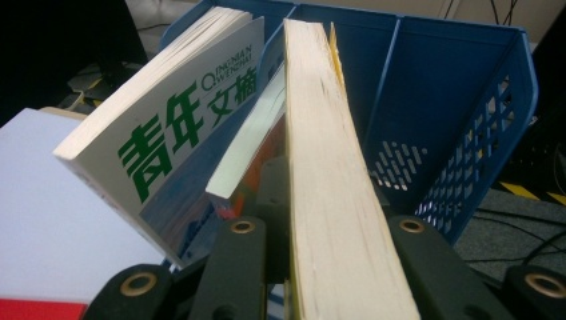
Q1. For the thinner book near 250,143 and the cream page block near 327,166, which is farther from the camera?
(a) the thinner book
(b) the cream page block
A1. (a) the thinner book

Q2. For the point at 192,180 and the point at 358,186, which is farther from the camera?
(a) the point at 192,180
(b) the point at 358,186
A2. (a) the point at 192,180

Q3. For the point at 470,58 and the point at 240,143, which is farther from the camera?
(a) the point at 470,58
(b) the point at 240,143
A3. (a) the point at 470,58

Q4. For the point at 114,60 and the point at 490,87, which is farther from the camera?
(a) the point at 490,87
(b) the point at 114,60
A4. (b) the point at 114,60

